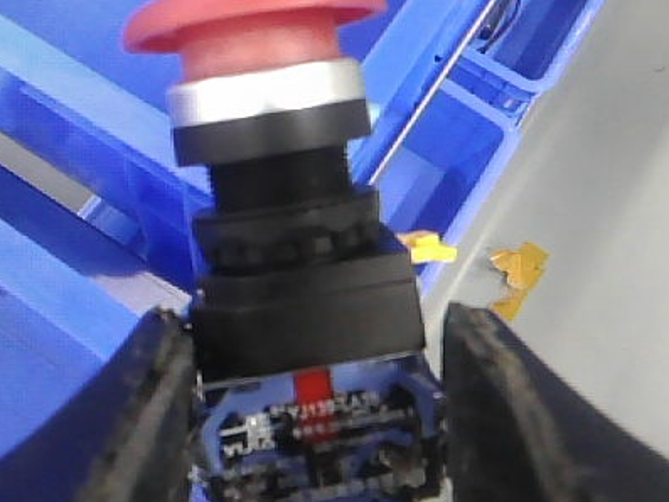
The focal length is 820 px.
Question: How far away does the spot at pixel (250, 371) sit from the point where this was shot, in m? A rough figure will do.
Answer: approximately 0.12 metres

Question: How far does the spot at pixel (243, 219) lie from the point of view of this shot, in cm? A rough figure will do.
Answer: approximately 12 centimetres

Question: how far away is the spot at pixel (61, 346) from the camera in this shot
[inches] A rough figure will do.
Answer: approximately 13 inches

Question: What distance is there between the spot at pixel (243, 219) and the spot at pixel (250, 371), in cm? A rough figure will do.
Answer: approximately 2 centimetres

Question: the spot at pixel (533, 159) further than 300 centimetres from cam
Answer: no

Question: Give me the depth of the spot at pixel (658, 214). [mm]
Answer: approximately 1307 millimetres

